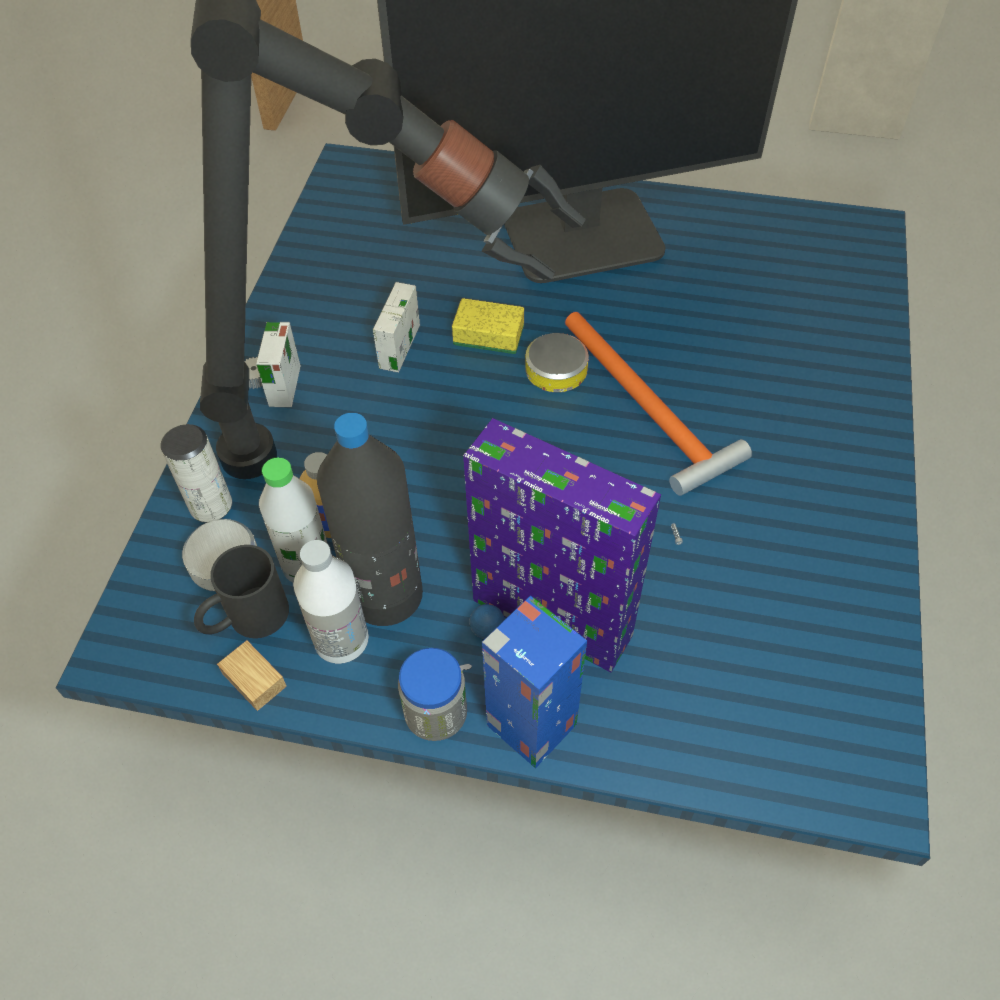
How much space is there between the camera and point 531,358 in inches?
53.59

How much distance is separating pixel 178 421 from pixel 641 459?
5.013 ft

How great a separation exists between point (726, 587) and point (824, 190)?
2.139m

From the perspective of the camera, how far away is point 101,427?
97.16 inches

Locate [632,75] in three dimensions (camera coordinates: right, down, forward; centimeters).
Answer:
(17.6, -56.5, 134.5)

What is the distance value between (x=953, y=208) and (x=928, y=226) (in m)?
0.118

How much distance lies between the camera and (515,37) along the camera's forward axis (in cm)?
125.8

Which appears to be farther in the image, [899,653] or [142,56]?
[142,56]

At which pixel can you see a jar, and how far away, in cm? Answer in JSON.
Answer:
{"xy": [432, 694], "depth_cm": 101.5}

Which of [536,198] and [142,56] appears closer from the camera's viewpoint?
[536,198]

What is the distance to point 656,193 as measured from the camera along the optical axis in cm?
161.2

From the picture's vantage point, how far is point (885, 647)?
45.06 inches

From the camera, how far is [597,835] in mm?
1882

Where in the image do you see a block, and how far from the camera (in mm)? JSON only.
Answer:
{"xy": [252, 675], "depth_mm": 1108}

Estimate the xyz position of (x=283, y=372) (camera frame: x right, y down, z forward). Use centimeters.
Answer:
(-28.1, -16.6, 131.3)

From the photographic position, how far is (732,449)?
1.278 meters

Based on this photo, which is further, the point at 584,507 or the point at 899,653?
the point at 899,653

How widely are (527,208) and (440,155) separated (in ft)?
2.037

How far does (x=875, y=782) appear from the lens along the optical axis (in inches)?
41.53
